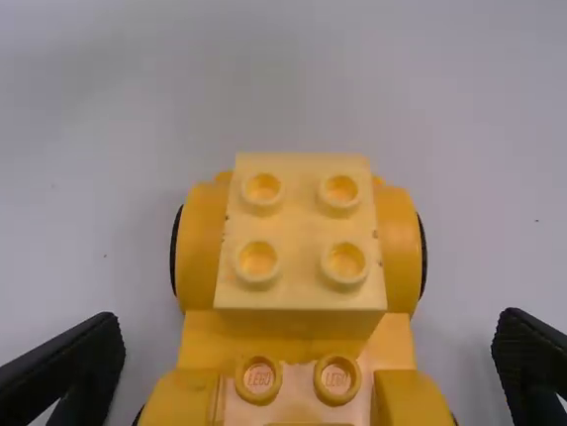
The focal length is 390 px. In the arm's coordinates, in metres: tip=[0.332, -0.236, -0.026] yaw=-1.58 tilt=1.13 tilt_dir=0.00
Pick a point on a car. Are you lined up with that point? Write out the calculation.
Car: at (297, 325)
Going straight down, the gripper lands at: (309, 332)
Error right in the image ≈ -0.002 m
Error up in the image ≈ -0.005 m
Image right, in the arm's axes = (cos(yaw), sin(yaw)) = (cos(-1.58), sin(-1.58)) = (-0.009, -1.000)
Image up, in the arm's axes = (-sin(yaw), cos(yaw)) = (1.000, -0.009)
Move = error right × image right + error up × image up = -0.002 × (-0.009, -1.000) + (-0.005) × (1.000, -0.009) = (-0.005, 0.002) m
Goal = tip + move = (0.332, -0.236) + (-0.005, 0.002) = (0.327, -0.234) m
Length of the move = √((-0.005)² + 0.002²) = 0.005 m
Lined up (within 0.02 m)? 0.005 < 0.02, so yes
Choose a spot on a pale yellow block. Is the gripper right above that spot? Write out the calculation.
Pale yellow block: at (301, 233)
Going straight down, the gripper lands at: (309, 332)
Error right in the image ≈ -0.001 m
Error up in the image ≈ 0.011 m
Image right, in the arm's axes = (cos(yaw), sin(yaw)) = (cos(-1.58), sin(-1.58)) = (-0.009, -1.000)
Image up, in the arm's axes = (-sin(yaw), cos(yaw)) = (1.000, -0.009)
Move = error right × image right + error up × image up = -0.001 × (-0.009, -1.000) + 0.011 × (1.000, -0.009) = (0.011, 0.001) m
Goal = tip + move = (0.332, -0.236) + (0.011, 0.001) = (0.343, -0.235) m
Length of the move = √(0.011² + 0.001²) = 0.011 m
Lined up (within 0.02 m)? 0.011 < 0.02, so yes
